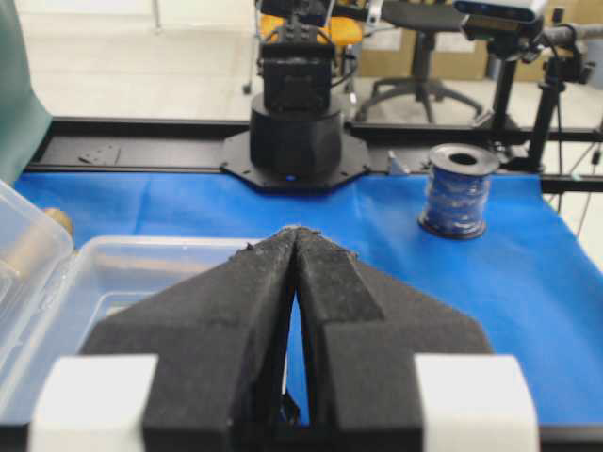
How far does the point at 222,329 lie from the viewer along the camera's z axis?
0.093 metres

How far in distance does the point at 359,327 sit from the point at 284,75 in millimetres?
646

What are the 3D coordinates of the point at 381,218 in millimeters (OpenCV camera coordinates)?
(106, -4, 704)

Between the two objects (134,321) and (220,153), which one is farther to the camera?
(220,153)

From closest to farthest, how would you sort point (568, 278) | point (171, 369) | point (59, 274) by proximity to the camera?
1. point (171, 369)
2. point (59, 274)
3. point (568, 278)

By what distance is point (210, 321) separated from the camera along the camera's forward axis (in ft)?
0.312

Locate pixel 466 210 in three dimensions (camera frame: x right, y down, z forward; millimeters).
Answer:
(195, -13, 662)

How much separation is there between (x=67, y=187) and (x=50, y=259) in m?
0.352

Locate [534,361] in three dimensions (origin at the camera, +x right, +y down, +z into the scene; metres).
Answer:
(0.208, 0.119, 0.510)

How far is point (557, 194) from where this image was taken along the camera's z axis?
0.799 meters

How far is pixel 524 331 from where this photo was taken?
54.2 centimetres

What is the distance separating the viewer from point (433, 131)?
89.1 cm

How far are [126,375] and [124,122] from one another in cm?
84.8

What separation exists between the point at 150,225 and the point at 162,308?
0.589 meters

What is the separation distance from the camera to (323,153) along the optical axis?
2.491ft

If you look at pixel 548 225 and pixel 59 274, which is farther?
pixel 548 225

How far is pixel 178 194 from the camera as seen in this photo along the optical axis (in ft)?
2.410

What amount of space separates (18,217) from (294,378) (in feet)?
0.803

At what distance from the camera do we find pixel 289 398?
1.495 feet

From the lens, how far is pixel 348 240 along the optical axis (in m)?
0.665

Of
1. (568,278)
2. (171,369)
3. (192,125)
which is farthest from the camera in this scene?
(192,125)

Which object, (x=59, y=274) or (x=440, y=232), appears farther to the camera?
(x=440, y=232)

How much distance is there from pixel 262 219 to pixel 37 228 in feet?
1.014
